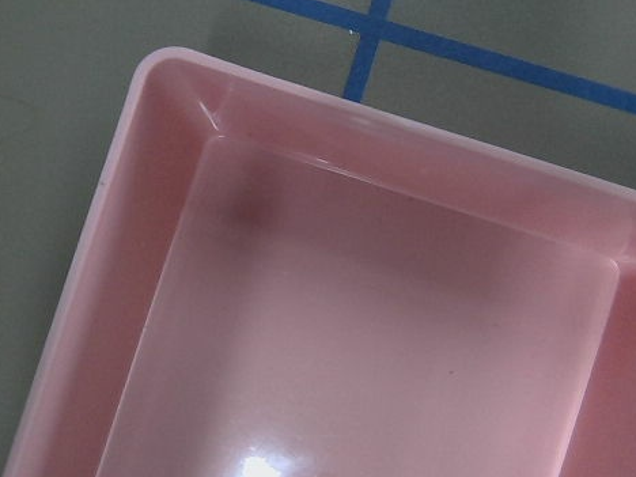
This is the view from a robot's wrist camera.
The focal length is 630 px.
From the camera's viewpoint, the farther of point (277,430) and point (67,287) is point (277,430).
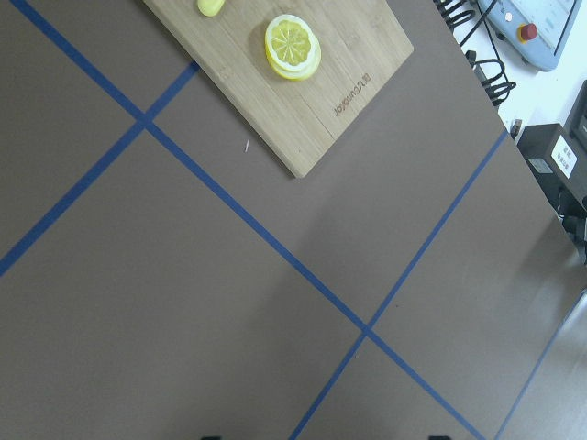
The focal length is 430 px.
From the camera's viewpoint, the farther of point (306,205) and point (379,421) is point (379,421).
